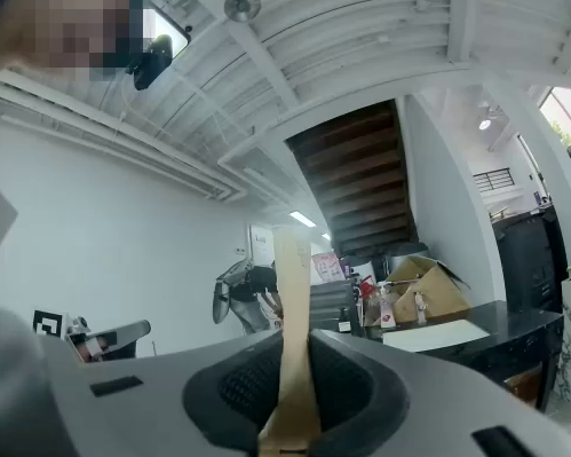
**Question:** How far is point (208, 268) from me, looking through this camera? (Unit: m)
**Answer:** 2.26 m.

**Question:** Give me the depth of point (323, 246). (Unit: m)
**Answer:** 4.78 m.

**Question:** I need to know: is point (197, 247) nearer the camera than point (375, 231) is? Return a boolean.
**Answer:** True

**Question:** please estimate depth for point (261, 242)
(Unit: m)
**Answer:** 3.42 m.

